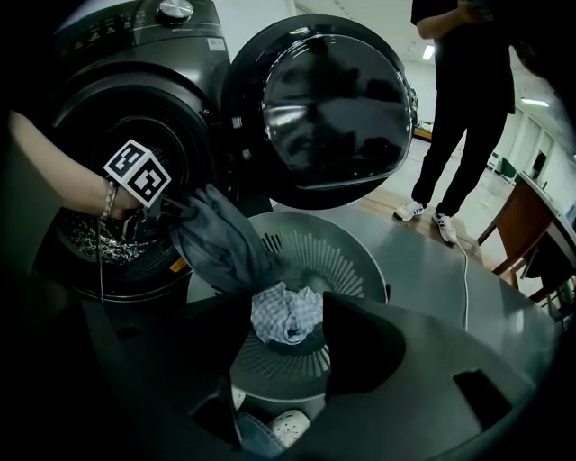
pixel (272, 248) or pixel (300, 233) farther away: Pixel (272, 248).
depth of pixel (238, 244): 0.303 m.
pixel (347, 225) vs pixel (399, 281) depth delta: 0.234 m.
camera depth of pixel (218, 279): 0.289 m.
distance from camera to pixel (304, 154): 0.232 m.
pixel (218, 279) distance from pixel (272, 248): 0.175 m.
